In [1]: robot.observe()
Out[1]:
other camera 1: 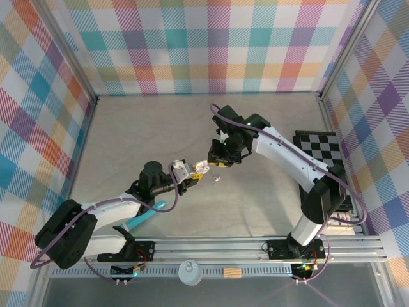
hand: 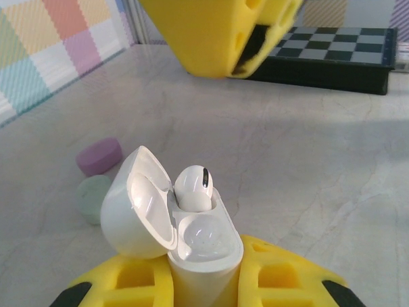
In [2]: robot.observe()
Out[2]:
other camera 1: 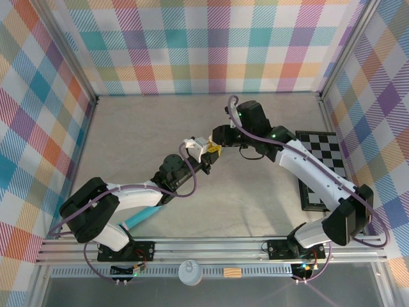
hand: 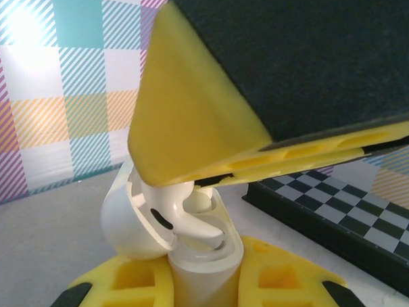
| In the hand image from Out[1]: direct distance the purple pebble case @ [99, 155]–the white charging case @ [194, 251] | 30 cm |
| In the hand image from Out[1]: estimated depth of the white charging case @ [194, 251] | 7 cm |
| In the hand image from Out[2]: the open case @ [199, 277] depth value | 6 cm |
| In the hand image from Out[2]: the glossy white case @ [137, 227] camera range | 6 cm |
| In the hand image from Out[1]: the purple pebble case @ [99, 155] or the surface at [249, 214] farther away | The purple pebble case @ [99, 155] |
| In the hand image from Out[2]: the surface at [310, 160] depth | 8 cm |
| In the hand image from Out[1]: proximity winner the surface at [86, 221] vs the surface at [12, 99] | The surface at [86, 221] |
